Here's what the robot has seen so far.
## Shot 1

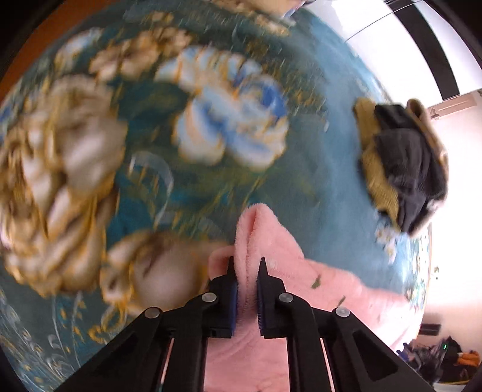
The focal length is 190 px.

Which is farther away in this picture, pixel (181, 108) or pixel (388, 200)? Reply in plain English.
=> The farther one is pixel (388, 200).
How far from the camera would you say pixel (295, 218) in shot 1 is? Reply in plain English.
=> About 23.4 centimeters.
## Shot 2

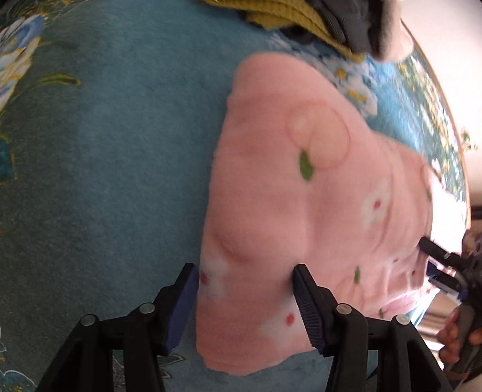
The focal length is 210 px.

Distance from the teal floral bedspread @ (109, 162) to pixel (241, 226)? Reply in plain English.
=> Straight line: 10.7 centimeters.
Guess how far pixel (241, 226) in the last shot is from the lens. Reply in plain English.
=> 10.5 centimeters or so.
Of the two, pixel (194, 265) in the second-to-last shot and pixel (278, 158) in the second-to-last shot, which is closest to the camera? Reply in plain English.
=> Pixel (194, 265) in the second-to-last shot, it seems.
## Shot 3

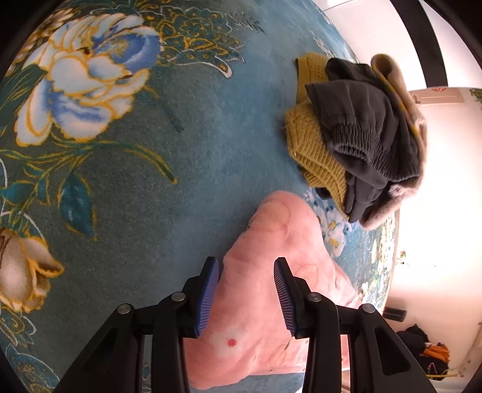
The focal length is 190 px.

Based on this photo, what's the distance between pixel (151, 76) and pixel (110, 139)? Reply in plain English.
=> The distance is about 8.1 centimeters.
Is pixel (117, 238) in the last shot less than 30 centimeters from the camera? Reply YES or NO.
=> YES
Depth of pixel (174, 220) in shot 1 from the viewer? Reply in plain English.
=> I'd estimate 15.9 centimeters.
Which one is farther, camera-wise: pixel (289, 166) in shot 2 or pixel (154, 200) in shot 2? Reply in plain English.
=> It would be pixel (154, 200) in shot 2.
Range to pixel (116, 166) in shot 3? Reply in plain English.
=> Pixel (116, 166) in shot 3 sits about 13.3 centimeters away.
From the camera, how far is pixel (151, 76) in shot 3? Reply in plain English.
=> Its depth is about 14.0 centimeters.
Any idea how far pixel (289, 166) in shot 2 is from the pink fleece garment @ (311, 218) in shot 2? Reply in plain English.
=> I get 3.3 centimeters.
